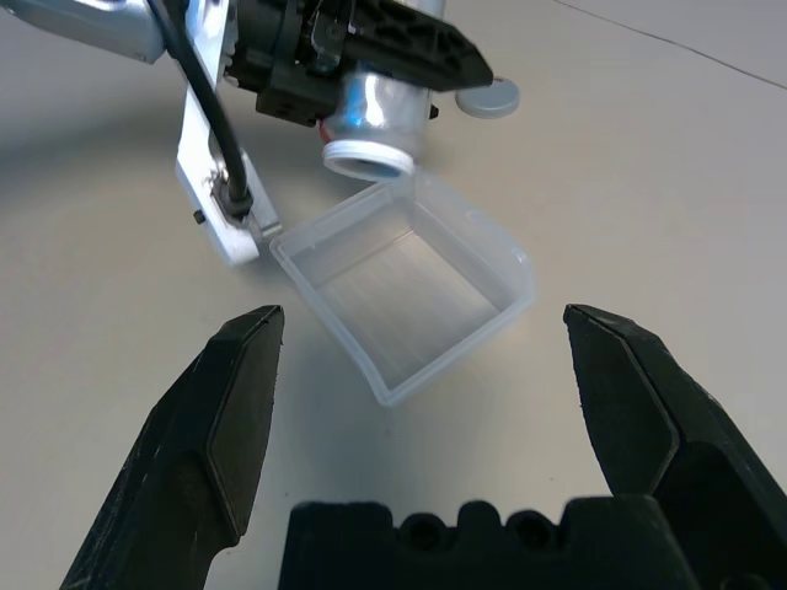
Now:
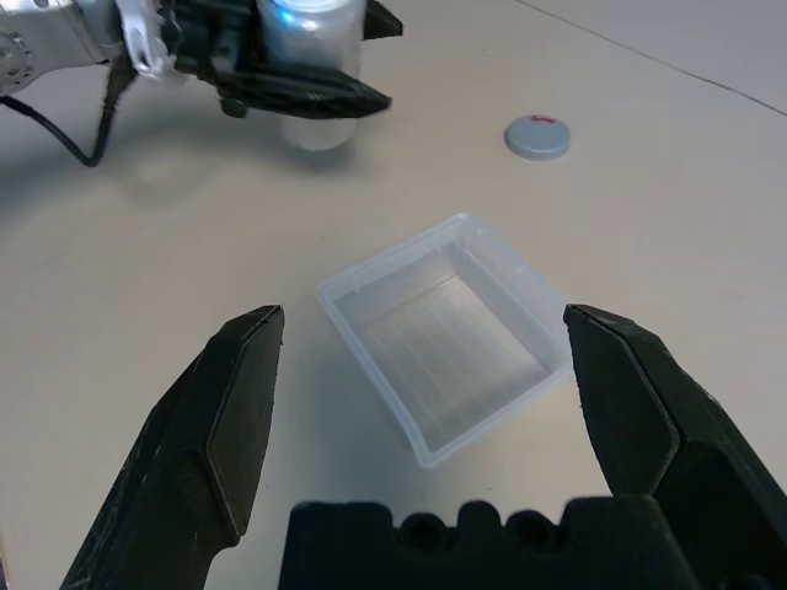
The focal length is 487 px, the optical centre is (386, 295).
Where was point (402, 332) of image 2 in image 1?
[359, 283]
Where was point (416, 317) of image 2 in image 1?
[372, 269]
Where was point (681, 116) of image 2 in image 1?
[625, 71]
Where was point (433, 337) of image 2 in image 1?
[389, 286]
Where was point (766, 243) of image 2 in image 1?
[702, 184]
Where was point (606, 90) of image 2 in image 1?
[554, 49]
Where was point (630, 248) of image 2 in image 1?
[576, 195]
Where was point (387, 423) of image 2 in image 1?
[347, 368]
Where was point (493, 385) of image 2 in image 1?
[448, 327]
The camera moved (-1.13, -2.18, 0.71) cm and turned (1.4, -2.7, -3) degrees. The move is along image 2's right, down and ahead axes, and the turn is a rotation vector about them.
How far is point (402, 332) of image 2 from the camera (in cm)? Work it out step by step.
Match in image 1: (359, 283)
Lens distortion: small
Corrected for the turn = (359, 283) rotated by (-1.4, 2.7, 3) degrees = (382, 294)
Shift in y = 294 - 332 = -38 px
Pixels from centre = 294 - 295 = -1 px
Depth = (focal length × move down - pixels from centre × move ahead) / shift = (487 × (-2.18) - (-1) × 0.71) / (-38) = (-1061.66 - (-0.71)) / (-38) = -1060.95 / (-38) = 27.9 cm
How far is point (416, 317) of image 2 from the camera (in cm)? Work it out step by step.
Match in image 1: (372, 269)
Lens distortion: small
Corrected for the turn = (372, 269) rotated by (-1.4, 2.7, 3) degrees = (396, 281)
Shift in y = 281 - 317 = -36 px
Pixels from centre = 281 - 295 = -14 px
Depth = (focal length × move down - pixels from centre × move ahead) / shift = (487 × (-2.18) - (-14) × 0.71) / (-36) = (-1061.66 - (-9.94)) / (-36) = -1051.72 / (-36) = 29.2 cm
